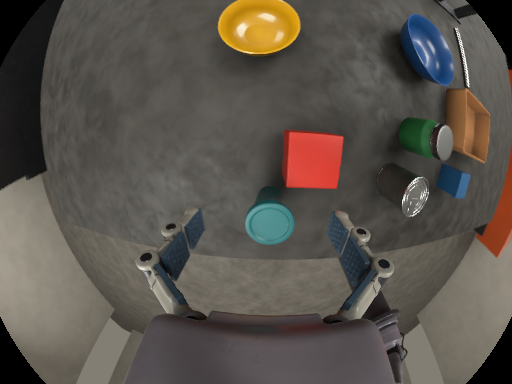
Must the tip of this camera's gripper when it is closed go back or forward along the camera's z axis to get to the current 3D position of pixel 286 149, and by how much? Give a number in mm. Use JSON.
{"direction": "forward", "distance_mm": 43}

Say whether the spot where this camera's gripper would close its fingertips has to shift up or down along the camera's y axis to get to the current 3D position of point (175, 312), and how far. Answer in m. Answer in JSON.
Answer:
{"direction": "down", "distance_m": 0.029}

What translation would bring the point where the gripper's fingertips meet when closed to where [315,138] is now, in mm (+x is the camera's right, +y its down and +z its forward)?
(52, -78, 23)

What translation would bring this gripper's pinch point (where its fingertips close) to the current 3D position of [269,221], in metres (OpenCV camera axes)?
(0.005, 0.006, 0.037)

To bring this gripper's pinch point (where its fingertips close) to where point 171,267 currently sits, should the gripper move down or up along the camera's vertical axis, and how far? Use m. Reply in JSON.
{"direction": "down", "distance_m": 0.020}

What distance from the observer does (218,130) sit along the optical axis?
8.30 inches

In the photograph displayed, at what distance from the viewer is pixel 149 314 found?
2.355 meters

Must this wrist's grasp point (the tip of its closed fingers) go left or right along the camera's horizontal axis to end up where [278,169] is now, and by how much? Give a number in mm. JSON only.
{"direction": "right", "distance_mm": 22}

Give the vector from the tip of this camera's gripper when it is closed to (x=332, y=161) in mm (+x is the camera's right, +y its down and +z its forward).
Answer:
(73, -57, 31)

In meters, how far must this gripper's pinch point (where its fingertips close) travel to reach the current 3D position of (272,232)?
0.047

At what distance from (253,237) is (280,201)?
0.049 metres

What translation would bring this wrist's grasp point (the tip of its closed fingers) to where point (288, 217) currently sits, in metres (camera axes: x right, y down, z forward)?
(0.024, 0.001, 0.031)

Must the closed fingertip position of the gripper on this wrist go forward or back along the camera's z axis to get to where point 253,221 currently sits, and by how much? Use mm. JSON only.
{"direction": "forward", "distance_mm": 38}

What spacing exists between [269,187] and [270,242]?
76mm

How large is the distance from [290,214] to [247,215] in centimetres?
4.3

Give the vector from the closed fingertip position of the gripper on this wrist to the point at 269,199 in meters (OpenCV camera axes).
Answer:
(0.006, -0.016, 0.046)

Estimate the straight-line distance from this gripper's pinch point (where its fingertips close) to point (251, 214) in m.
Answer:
0.035

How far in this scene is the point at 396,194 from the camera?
0.172 metres

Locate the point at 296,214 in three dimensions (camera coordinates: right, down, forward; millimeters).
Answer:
(61, 34, 252)

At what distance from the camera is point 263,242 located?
183mm
